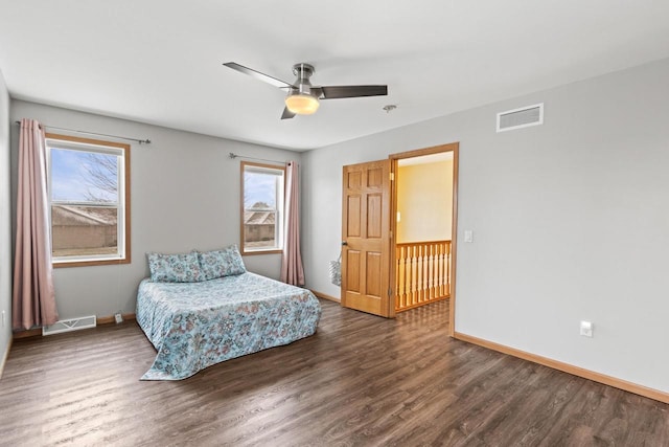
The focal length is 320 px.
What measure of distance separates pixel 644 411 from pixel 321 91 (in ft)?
10.7

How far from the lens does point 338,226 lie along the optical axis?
5156mm

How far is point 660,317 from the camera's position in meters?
2.42

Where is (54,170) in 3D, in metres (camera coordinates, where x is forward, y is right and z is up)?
(3.72, -3.24, 0.62)

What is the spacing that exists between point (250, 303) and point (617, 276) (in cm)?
320

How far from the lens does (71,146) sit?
3764mm

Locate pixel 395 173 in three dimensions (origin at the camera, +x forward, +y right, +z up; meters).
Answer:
(4.37, 0.83, 0.68)

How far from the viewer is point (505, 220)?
3.25m

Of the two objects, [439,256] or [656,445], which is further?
[439,256]

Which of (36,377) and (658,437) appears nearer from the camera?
(658,437)

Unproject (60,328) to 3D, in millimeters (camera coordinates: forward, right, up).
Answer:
(3613, -3088, -1176)

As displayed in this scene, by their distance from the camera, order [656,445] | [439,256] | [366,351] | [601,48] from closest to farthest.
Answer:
[656,445] < [601,48] < [366,351] < [439,256]

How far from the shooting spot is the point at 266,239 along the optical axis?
5.51 m

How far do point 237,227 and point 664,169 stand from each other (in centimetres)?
481

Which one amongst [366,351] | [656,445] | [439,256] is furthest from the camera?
[439,256]

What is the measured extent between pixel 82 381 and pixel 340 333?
2393 mm

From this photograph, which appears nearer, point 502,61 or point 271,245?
point 502,61

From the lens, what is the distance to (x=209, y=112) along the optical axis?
3705 mm

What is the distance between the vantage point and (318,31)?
2117 mm

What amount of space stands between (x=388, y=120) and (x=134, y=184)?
3325 millimetres

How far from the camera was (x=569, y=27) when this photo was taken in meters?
2.04

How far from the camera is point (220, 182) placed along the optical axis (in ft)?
15.9

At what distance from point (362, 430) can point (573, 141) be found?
2.90m
